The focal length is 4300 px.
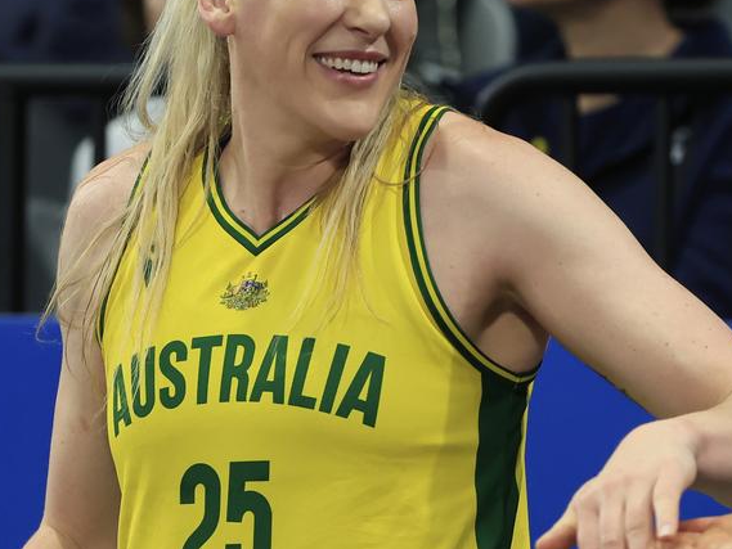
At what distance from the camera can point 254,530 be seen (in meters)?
4.31

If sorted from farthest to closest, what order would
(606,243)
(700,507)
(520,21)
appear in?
(520,21)
(700,507)
(606,243)

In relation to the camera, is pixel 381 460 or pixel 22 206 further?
pixel 22 206

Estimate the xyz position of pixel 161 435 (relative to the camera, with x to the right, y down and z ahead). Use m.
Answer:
(-0.21, 0.16, 4.34)

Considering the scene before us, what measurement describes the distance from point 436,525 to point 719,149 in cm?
317

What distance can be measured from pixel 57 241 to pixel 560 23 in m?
1.30

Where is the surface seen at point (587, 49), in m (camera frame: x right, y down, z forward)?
(0.44, -0.45, 8.60)

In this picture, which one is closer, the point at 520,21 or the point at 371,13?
the point at 371,13

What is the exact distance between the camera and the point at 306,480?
14.0ft

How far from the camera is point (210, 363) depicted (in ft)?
14.2

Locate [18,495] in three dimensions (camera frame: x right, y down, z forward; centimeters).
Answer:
(-55, 35, 679)

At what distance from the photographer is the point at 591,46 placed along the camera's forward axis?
28.2 feet

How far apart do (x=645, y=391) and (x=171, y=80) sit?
0.88 meters

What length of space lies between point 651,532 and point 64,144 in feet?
19.2

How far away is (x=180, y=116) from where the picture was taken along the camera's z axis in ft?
15.5

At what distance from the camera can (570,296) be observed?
418 centimetres

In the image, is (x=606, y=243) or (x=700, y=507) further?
(x=700, y=507)

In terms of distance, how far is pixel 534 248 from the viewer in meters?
4.22

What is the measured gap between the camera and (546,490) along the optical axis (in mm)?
6470

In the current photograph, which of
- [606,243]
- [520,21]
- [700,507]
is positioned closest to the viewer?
[606,243]

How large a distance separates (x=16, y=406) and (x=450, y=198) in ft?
8.50

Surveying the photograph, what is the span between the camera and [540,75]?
270 inches

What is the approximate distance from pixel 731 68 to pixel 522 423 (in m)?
2.45
